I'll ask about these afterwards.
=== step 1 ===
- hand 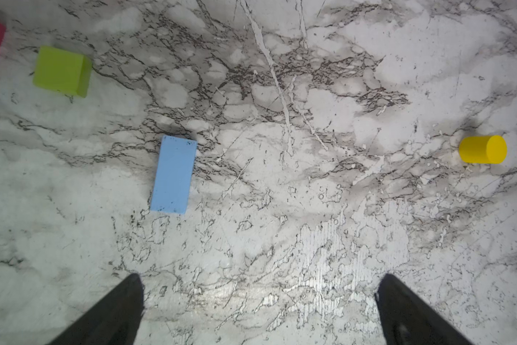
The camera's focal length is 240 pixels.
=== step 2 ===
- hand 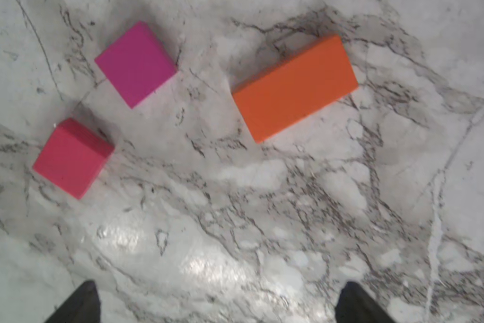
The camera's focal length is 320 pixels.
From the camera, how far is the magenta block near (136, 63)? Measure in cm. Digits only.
15.9

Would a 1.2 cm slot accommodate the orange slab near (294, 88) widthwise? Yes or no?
no

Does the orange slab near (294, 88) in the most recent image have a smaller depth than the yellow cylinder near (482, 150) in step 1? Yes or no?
yes

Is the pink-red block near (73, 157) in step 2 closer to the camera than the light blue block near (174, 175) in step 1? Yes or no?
yes

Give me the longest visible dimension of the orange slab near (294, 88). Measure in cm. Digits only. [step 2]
6.0

